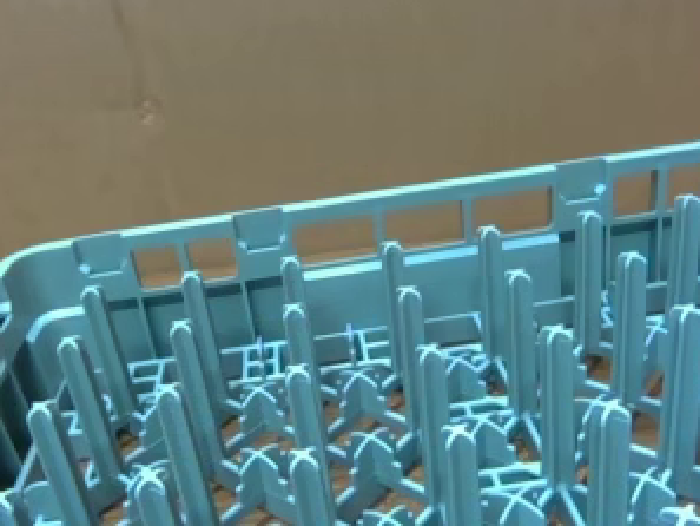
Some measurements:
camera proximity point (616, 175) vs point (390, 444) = point (390, 444)
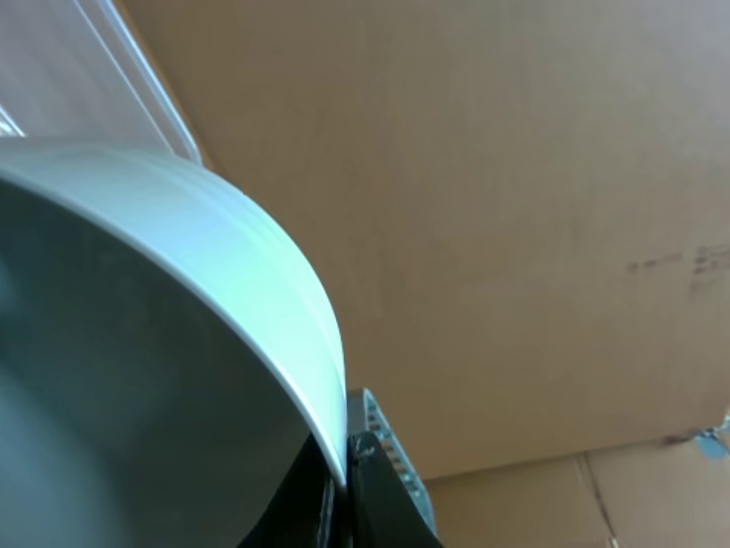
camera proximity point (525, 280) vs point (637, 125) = point (637, 125)
